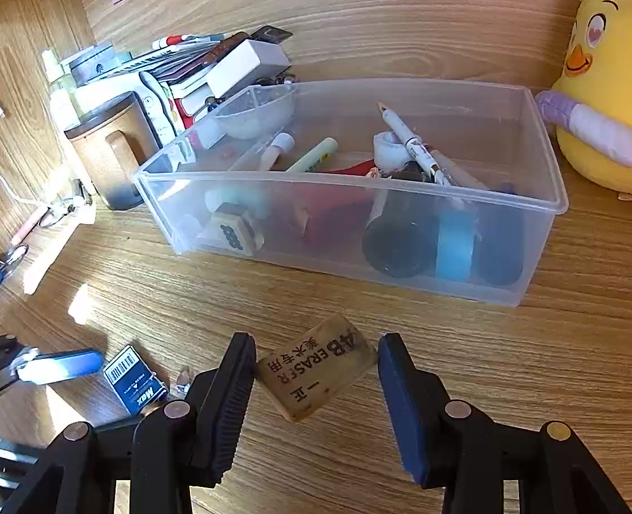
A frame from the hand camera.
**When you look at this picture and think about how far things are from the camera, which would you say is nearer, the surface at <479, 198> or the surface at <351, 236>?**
the surface at <479, 198>

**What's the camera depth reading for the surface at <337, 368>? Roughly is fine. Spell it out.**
twelve centimetres

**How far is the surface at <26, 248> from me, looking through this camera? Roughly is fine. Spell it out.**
thirty-six centimetres

